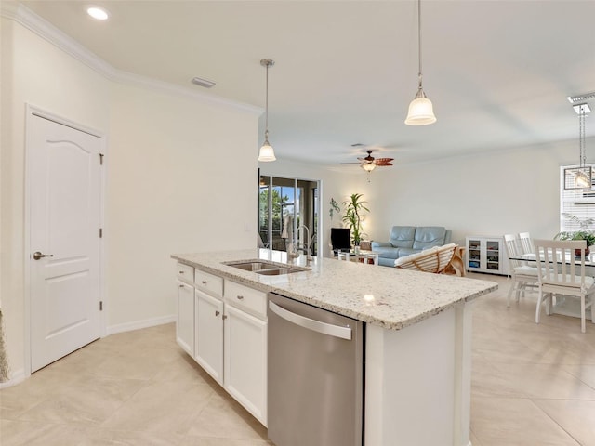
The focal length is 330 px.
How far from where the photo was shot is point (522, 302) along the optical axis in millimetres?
4777

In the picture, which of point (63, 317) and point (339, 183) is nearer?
point (63, 317)

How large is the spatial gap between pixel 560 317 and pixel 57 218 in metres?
5.55

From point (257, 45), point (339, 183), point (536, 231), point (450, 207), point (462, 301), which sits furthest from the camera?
point (339, 183)

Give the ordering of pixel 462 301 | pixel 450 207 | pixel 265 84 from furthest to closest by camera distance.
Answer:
pixel 450 207 → pixel 265 84 → pixel 462 301

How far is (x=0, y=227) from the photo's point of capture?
234cm

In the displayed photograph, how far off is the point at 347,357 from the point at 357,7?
2283 mm

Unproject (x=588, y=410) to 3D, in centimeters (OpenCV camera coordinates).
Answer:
(186, 120, 211)

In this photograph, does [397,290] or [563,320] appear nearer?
[397,290]

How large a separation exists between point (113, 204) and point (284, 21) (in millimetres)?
2372

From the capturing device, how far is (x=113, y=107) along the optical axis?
3375mm

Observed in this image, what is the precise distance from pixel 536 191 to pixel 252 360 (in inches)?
276

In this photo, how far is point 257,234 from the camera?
4.57 meters

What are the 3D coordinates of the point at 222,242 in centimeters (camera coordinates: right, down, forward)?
(-94, 24, 415)

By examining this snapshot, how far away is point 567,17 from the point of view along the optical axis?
2.42m

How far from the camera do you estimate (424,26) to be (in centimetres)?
252

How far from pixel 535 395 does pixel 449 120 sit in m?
3.81

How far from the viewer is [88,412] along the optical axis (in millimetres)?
2064

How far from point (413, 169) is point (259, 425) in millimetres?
7781

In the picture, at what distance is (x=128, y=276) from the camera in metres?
3.47

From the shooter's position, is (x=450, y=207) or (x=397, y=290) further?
(x=450, y=207)

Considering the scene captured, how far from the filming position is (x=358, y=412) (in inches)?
50.1

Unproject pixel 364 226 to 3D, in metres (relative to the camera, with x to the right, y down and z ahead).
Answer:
(1.97, 0.09, 9.62)
